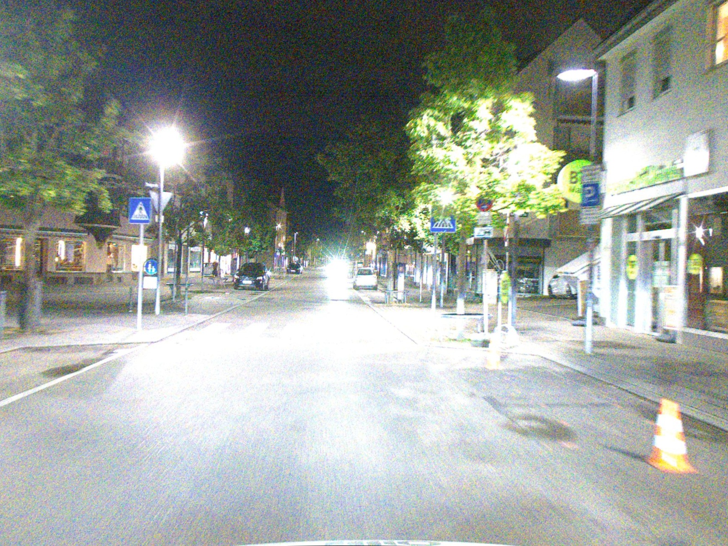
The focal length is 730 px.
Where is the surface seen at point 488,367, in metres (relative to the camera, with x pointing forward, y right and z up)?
(12.00, 2.02, -1.46)

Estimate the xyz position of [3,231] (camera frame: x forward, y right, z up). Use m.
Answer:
(40.45, -20.08, 2.22)

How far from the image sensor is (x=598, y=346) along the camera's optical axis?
1483cm

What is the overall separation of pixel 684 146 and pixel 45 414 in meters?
13.5

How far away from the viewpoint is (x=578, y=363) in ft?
40.6

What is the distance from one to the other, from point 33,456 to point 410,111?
41.2ft

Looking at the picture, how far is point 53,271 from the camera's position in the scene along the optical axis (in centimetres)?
4300

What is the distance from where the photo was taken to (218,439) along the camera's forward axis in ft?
22.2

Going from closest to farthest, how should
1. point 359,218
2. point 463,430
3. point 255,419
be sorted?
1. point 463,430
2. point 255,419
3. point 359,218

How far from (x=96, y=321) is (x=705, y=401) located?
53.3 feet

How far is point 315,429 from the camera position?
23.8 feet

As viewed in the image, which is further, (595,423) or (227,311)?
(227,311)

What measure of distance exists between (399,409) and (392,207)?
76.1ft

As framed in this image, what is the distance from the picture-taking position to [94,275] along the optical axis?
44.9m

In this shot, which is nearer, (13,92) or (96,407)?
(96,407)

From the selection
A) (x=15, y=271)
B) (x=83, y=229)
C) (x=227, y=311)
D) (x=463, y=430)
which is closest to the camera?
(x=463, y=430)

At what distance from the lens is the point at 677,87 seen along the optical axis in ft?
52.7

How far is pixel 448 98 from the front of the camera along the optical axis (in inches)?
597

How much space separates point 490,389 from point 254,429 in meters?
3.77

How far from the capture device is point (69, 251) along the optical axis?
164ft

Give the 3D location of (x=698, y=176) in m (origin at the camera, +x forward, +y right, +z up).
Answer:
(15.13, 6.79, 1.88)

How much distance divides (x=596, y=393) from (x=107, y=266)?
136ft

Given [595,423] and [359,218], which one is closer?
[595,423]
